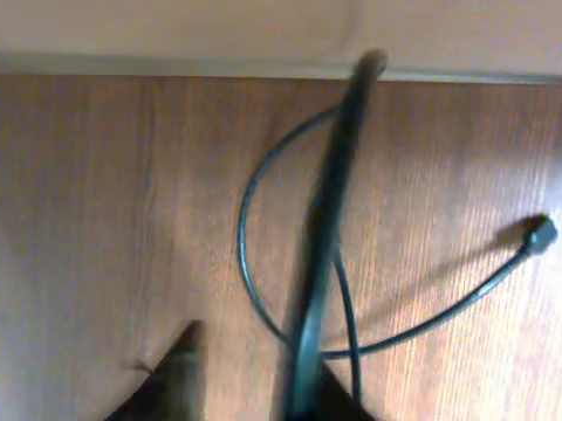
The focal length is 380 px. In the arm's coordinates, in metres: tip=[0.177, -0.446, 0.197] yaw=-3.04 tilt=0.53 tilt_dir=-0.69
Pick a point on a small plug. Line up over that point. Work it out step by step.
Small plug: at (539, 235)
Going straight down, the gripper lands at: (347, 240)
Error right in the image ≈ 0.116 m
Error up in the image ≈ 0.010 m
Image right, in the arm's axes = (cos(yaw), sin(yaw)) = (cos(-3.04), sin(-3.04)) = (-0.995, -0.101)
Image up, in the arm's axes = (-sin(yaw), cos(yaw)) = (0.101, -0.995)
Move = error right × image right + error up × image up = 0.116 × (-0.995, -0.101) + 0.010 × (0.101, -0.995) = (-0.114, -0.022) m
Goal = tip + move = (0.177, -0.446) + (-0.114, -0.022) = (0.063, -0.468) m
Distance to move = √((-0.114)² + (-0.022)²) = 0.116 m
Lined up before moving (within 0.02 m)? 0.116 ≥ 0.02, so no
